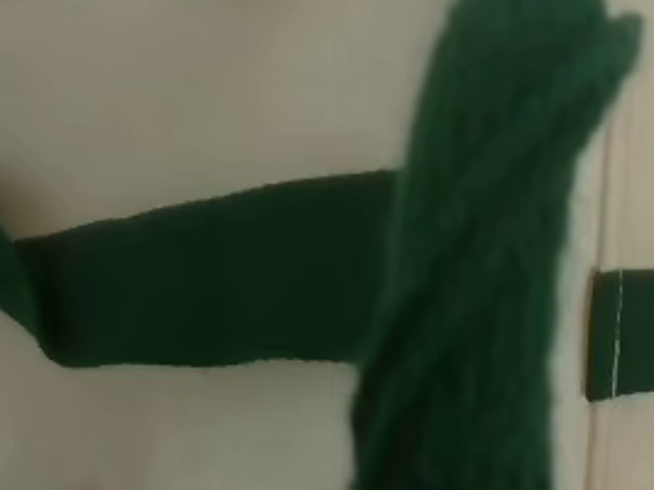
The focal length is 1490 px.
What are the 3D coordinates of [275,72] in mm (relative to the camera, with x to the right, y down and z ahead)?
(-15, -51, 439)

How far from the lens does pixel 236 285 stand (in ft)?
1.395

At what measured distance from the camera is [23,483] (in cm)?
44.6

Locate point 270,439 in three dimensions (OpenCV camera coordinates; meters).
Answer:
(-0.017, 0.058, 0.443)

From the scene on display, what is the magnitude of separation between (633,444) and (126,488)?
6.28 inches

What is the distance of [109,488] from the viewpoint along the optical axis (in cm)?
44.5

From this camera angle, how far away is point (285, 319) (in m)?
0.422

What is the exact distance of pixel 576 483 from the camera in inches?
18.20

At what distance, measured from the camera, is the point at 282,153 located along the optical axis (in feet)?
1.407

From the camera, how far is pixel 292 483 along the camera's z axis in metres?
0.443

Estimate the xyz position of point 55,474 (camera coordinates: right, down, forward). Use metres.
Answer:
(-0.080, 0.067, 0.446)

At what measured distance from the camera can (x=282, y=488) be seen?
443mm

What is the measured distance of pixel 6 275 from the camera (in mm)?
440
